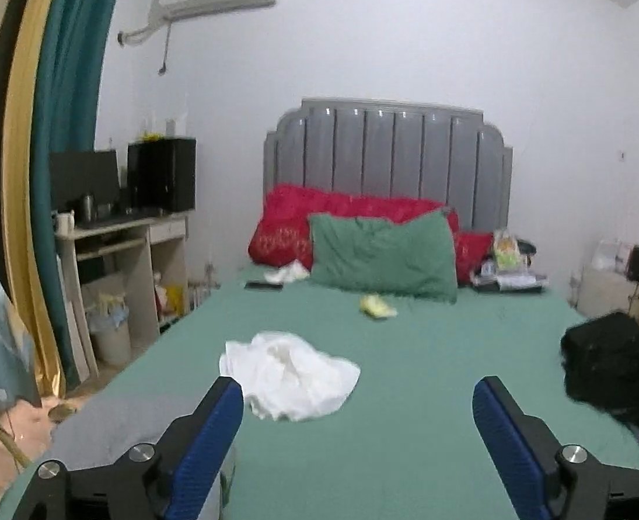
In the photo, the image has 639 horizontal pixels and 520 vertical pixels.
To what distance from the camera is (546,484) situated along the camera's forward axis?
0.063 meters

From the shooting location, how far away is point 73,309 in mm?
1332

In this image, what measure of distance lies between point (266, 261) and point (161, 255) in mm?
760

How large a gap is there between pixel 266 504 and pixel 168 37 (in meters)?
2.495

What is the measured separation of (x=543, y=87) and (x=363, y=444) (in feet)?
7.256

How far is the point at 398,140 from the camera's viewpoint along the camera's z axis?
73.74 inches

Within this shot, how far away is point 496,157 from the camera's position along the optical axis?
5.916 ft

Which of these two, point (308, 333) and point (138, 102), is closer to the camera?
point (308, 333)

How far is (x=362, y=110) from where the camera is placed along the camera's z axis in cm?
186.1

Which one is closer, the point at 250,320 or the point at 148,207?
the point at 250,320

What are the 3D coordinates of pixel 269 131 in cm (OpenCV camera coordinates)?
(-29.3, -73.6, 196.8)

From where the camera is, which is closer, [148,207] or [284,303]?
[284,303]

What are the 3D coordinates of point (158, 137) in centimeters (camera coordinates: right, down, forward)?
(-91.1, -69.3, 180.1)

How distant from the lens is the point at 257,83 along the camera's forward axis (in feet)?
6.267

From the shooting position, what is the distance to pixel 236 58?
6.190 feet

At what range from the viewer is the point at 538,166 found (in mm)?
1838

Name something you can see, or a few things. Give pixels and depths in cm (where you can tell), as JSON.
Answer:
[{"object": "desk", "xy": [123, 250]}, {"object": "green bed", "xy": [391, 463], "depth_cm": 50.1}, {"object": "crumpled white garment", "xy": [293, 378], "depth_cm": 72.2}, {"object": "green pillow", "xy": [383, 256], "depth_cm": 140.4}, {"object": "grey garment", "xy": [129, 426], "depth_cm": 38.6}]

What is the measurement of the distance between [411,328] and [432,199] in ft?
3.535
